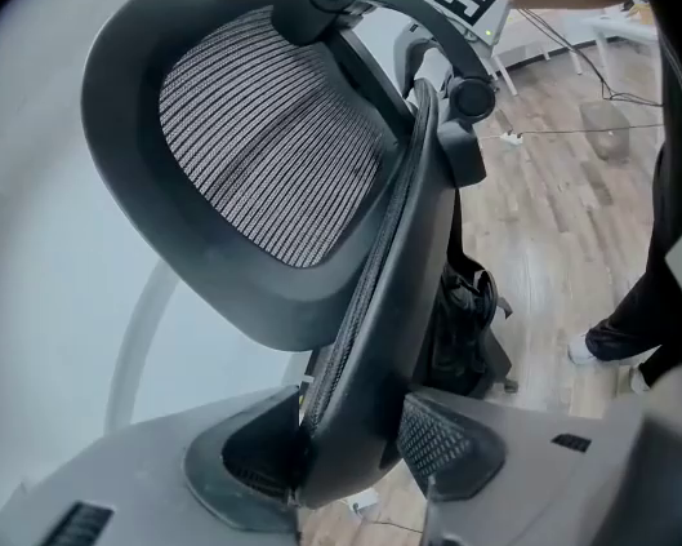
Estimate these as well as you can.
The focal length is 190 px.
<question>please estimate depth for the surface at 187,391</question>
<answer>97.8 cm</answer>
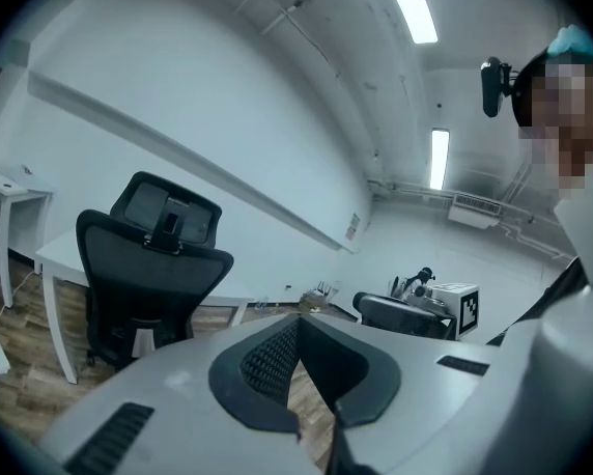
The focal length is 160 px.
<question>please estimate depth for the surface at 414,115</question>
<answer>145.8 cm</answer>
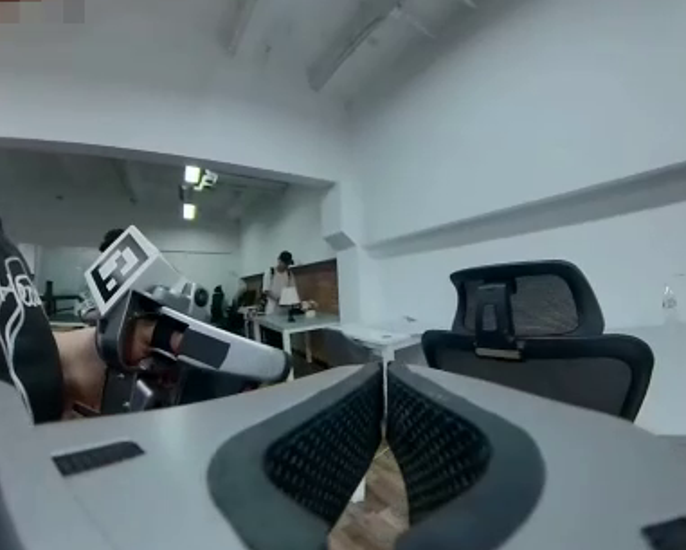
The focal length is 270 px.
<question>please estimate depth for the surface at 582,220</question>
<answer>98.9 cm</answer>
